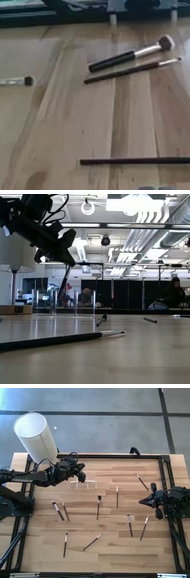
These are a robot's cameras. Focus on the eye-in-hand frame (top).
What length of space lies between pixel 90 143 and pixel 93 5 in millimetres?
407

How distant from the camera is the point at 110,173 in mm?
362

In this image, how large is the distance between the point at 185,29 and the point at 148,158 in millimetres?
359

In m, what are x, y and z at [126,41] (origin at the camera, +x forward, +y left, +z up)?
(0.644, -0.051, 0.082)

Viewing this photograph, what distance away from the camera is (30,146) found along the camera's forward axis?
41.3 centimetres

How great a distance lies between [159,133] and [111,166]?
0.070 meters

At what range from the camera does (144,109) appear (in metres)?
0.457

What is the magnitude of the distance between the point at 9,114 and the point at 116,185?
0.184m

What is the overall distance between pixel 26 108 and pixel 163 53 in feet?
0.733

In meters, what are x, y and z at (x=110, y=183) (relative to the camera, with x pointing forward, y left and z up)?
(0.350, -0.014, -0.077)

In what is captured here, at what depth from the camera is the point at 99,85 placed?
0.520 m

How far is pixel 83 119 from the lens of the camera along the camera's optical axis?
451 mm

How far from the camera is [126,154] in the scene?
38.5 centimetres

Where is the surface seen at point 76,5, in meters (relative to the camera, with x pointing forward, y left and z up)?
(0.745, 0.030, 0.157)

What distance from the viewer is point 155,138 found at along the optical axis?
404mm

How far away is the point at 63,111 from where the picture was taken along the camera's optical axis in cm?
47.0

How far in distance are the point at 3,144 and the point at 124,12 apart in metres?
0.389

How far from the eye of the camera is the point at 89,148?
40.0 cm

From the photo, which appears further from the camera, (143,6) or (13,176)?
(143,6)
